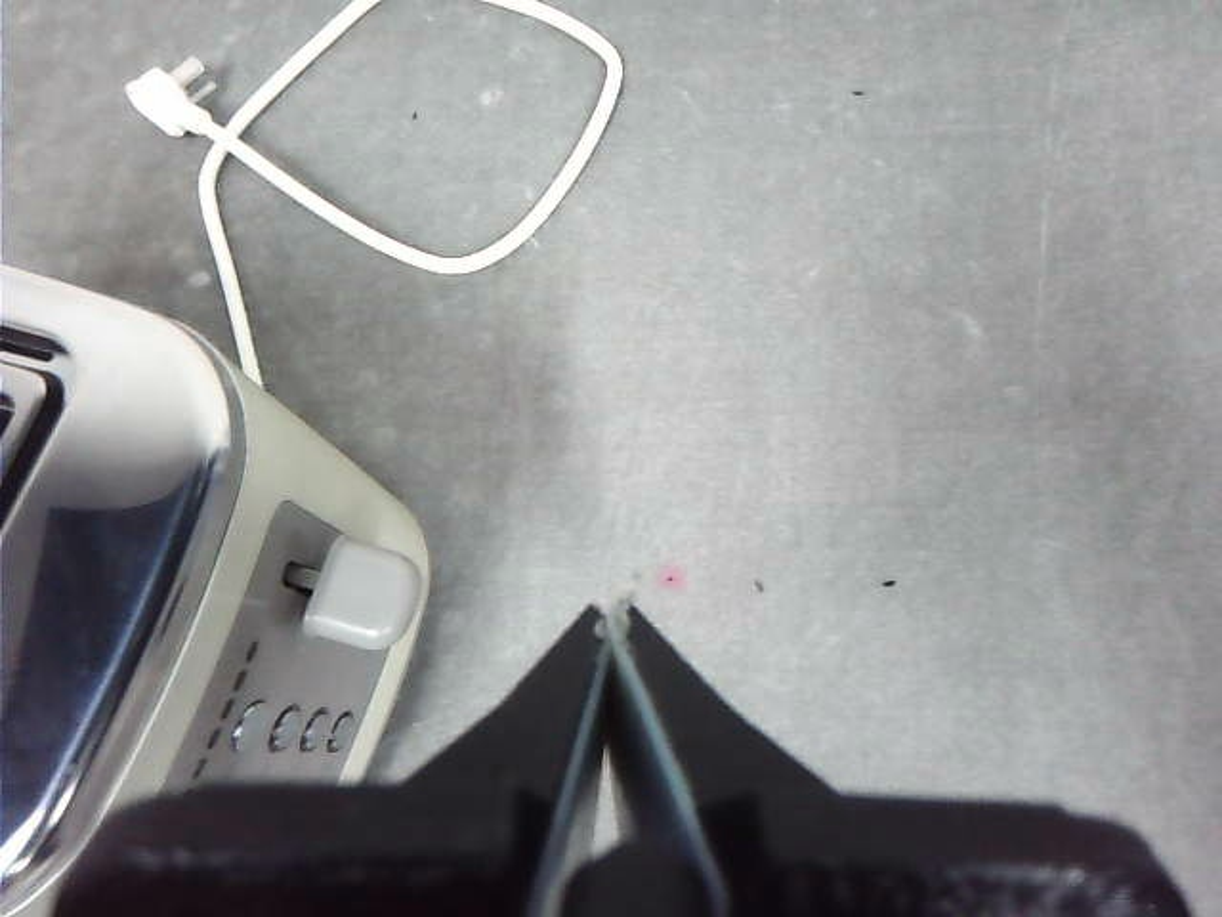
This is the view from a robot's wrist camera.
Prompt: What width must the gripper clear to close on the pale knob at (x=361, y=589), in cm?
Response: 2.6 cm

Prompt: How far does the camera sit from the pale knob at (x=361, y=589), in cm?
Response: 22.5 cm

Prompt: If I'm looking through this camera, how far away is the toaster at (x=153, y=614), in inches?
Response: 7.5 in

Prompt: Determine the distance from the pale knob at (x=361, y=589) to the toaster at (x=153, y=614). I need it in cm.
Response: 4.9 cm

